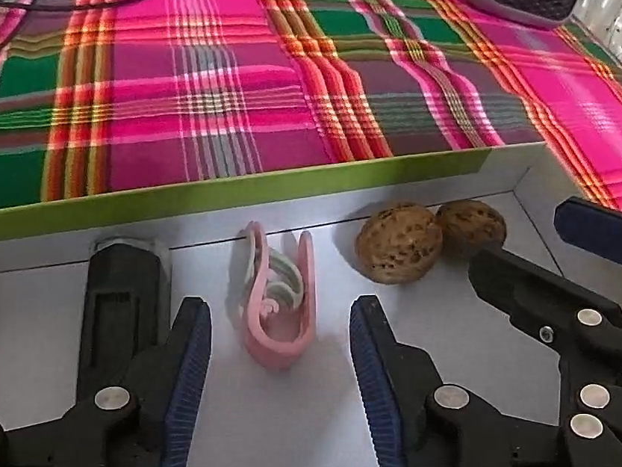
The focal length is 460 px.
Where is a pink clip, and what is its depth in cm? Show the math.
Pixel: (281, 333)
Opposite edges: (249, 295), (314, 298)
Span in pixels = √((314 - 249)² + (298 - 295)²) = 65 px
Actual span ≈ 2.1 cm
Distance = focal length · actual span / span in pixels = 460 · 2.1 / 65 = 14.9 cm
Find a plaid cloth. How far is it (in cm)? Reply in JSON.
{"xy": [281, 50], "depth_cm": 25.6}
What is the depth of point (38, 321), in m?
0.138
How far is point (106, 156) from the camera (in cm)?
18.8
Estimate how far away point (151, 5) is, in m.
0.273
